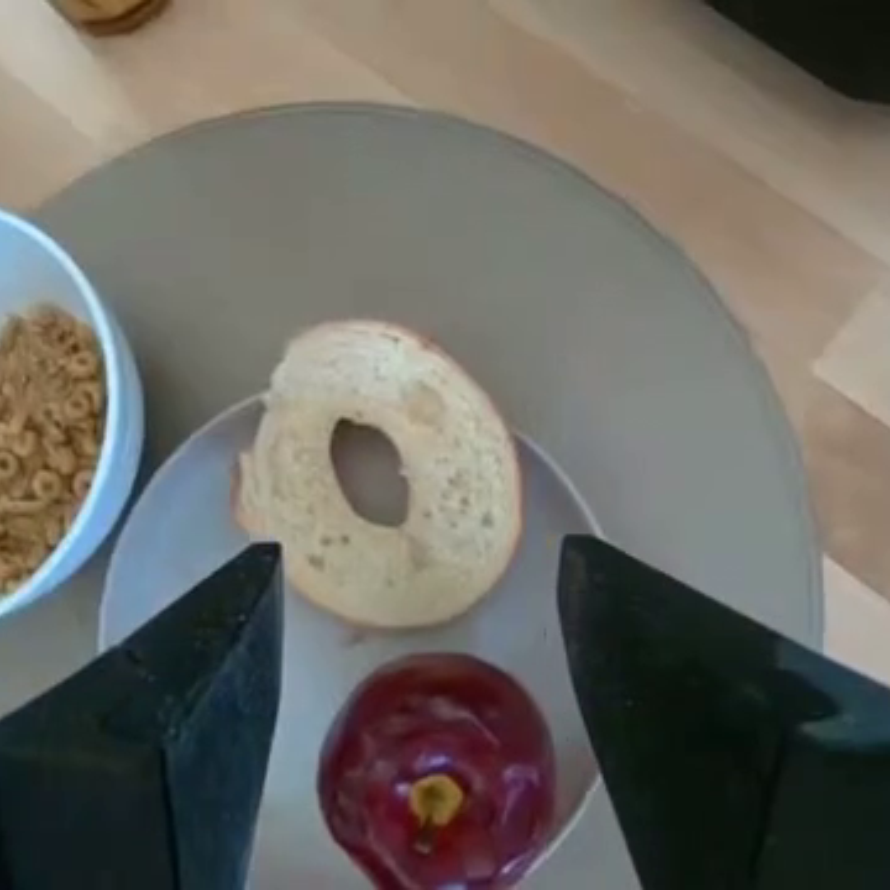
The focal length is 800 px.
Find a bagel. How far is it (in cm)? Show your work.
Position in the image: (379, 470)
Endpoints: (262, 418), (514, 544)
Size in pixels = sqrt((514 - 262)^2 + (544 - 418)^2) = 282 px
True size: about 9.5 cm
Distance = focal length * true size / size in pixels = 800 * 9.5 / 282 = 27.0 cm
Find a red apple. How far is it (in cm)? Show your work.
Position in the image: (436, 767)
Endpoints: (320, 771), (555, 771)
Size in pixels = 555 - 320 = 235 px
True size: about 6.3 cm
Distance = focal length * true size / size in pixels = 800 * 6.3 / 235 = 21.4 cm
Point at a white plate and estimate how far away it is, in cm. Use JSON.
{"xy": [169, 567], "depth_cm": 30.1}
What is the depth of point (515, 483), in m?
0.256
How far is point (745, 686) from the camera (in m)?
0.066
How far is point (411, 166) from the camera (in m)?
0.316
